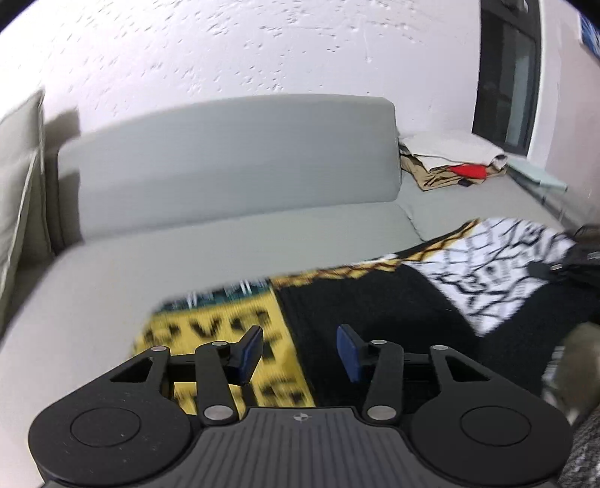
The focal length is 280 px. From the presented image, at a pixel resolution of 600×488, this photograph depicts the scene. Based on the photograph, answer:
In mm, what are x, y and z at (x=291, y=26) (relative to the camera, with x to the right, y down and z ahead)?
(-25, -580, 494)

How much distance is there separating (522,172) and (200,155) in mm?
940

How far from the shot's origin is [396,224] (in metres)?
0.527

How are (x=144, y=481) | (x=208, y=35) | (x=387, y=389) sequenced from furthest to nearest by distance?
(x=208, y=35)
(x=387, y=389)
(x=144, y=481)

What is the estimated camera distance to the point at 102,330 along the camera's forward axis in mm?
316

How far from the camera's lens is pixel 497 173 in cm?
50.4

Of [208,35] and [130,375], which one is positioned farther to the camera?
[208,35]

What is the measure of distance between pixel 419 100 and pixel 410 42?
17.8 centimetres

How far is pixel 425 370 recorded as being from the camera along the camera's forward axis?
85 millimetres

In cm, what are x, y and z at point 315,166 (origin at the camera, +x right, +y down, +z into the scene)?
(3.0, -21.2, 57.5)

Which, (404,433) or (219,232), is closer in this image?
(404,433)

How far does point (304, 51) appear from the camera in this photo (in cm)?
53.9

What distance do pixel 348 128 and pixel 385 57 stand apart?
270mm

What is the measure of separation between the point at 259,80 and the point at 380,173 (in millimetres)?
377

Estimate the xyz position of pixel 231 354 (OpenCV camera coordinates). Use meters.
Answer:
(-0.027, 0.035, 0.102)

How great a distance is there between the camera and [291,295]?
285mm

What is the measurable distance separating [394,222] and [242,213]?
1.041ft

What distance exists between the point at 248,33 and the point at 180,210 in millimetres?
466

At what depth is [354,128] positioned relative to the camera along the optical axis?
1.852 feet

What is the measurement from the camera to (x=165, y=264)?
43.0 cm

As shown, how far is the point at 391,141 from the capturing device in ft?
1.917

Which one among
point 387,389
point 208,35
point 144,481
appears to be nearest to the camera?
point 144,481
